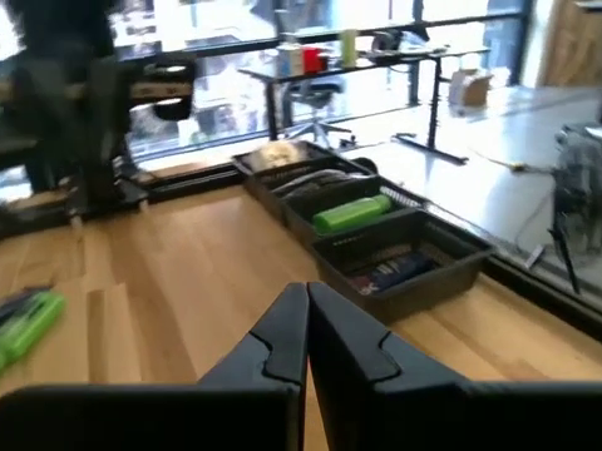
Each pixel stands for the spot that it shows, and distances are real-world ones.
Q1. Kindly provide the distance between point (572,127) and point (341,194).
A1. 375.7 cm.

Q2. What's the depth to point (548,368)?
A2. 34.0 cm.

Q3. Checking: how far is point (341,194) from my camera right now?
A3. 56.2 cm.

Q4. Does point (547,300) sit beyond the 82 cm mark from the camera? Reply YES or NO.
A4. NO.

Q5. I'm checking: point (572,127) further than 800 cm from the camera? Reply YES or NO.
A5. NO.

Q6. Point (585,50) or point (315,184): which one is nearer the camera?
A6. Point (315,184).

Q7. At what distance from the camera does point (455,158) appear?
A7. 318.2 cm.

